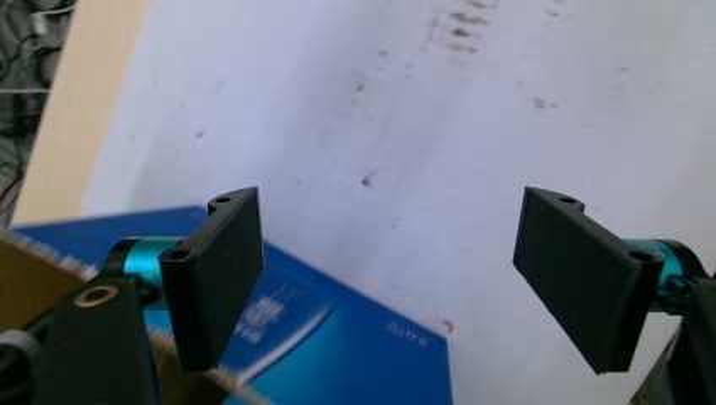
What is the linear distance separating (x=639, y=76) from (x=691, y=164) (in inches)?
2.90

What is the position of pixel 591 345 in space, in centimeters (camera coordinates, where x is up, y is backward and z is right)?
(-2.9, -7.5, 4.8)

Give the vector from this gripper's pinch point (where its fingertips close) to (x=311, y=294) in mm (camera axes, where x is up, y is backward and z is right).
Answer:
(-61, -161, -45)

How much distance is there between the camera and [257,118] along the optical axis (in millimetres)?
314

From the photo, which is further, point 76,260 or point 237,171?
point 237,171

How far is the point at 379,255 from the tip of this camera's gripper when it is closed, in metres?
0.197

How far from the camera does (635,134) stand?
10.49 inches

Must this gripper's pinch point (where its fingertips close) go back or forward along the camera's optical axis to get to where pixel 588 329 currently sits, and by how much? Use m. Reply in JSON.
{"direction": "back", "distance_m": 0.038}

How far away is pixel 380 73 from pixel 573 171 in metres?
0.166

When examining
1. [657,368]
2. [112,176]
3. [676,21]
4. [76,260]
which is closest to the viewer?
[76,260]

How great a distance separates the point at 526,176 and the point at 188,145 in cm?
28.7

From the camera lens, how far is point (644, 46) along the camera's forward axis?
0.260 m

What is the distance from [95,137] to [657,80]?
0.479 m

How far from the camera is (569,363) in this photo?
11.39 inches

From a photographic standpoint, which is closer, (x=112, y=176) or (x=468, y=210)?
(x=468, y=210)

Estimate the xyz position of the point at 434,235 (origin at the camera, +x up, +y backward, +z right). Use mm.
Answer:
(-27, -298, 62)

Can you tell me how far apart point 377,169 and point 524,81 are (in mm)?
130

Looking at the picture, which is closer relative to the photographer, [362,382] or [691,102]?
[362,382]

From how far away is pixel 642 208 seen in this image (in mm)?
270

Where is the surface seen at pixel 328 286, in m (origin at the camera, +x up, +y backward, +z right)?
(-0.068, -0.301, -0.024)

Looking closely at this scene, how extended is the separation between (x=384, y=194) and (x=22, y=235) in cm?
22.4

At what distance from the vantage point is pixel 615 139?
10.59 inches

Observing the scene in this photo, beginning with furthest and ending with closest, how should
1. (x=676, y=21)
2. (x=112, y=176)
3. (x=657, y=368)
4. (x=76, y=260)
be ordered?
(x=112, y=176)
(x=657, y=368)
(x=676, y=21)
(x=76, y=260)

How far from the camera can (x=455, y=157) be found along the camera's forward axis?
0.289 metres

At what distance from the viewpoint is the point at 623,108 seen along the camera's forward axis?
26.6 centimetres

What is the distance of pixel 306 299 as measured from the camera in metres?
0.264

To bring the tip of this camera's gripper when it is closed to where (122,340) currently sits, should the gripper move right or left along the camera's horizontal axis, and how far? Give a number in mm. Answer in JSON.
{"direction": "left", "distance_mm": 45}
